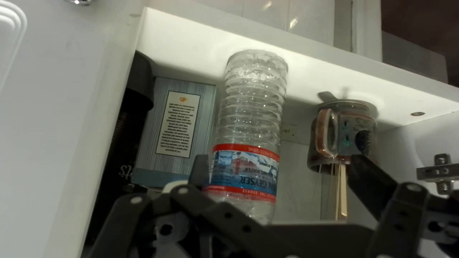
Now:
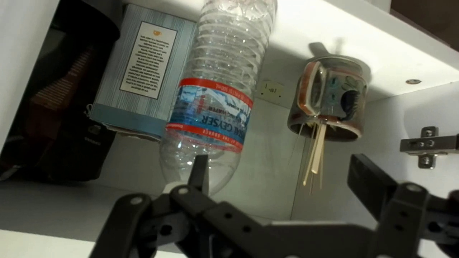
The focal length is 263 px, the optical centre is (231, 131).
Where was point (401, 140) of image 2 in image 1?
[417, 169]
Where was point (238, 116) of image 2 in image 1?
[270, 172]
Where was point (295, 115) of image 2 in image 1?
[314, 157]
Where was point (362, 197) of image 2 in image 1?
on the gripper
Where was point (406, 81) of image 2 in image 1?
[411, 114]
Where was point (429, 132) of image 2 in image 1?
[442, 159]
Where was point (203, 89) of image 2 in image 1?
[238, 152]
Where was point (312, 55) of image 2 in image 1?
[321, 101]
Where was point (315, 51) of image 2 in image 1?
[323, 98]
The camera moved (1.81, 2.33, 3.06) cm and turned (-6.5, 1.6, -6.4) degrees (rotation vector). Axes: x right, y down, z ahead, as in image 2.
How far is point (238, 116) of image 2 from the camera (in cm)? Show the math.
Same point in image 1: (270, 172)
Lens distortion: small
With the camera's turn undone = (270, 172) rotated by (6.5, -1.6, 6.4) degrees = (259, 145)
Parallax in y = 145 - 116 = 29 px
Pixels from centre = 145 - 131 = 14 px
Depth = (focal length × move down - pixels from centre × move ahead) / parallax = (263 × 2.33 - 14 × 3.06) / 29 = (612.79 - 42.84) / 29 = 569.95 / 29 = 19.7 cm
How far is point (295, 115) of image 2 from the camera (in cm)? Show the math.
Same point in image 1: (314, 157)
Lens distortion: small
With the camera's turn undone = (314, 157) rotated by (6.5, -1.6, 6.4) degrees = (304, 136)
Parallax in y = 136 - 115 = 21 px
Pixels from centre = 136 - 131 = 5 px
Depth = (focal length × move down - pixels from centre × move ahead) / parallax = (263 × 2.33 - 5 × 3.06) / 21 = (612.79 - 15.3) / 21 = 597.49 / 21 = 28.5 cm
